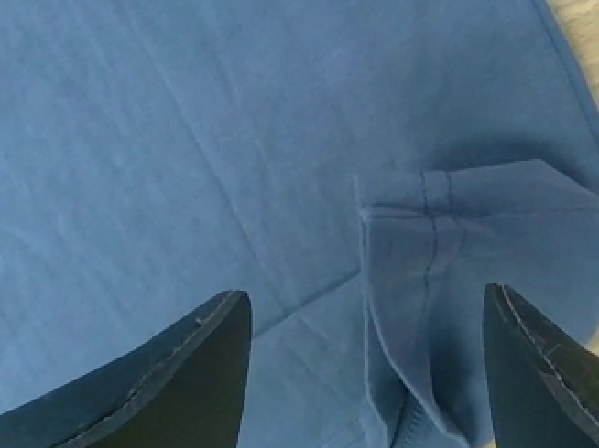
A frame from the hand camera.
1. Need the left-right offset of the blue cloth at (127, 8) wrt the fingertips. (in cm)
It's 8.3 centimetres to the left.
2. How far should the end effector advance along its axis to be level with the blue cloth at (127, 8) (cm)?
Looks like 12.8 centimetres.
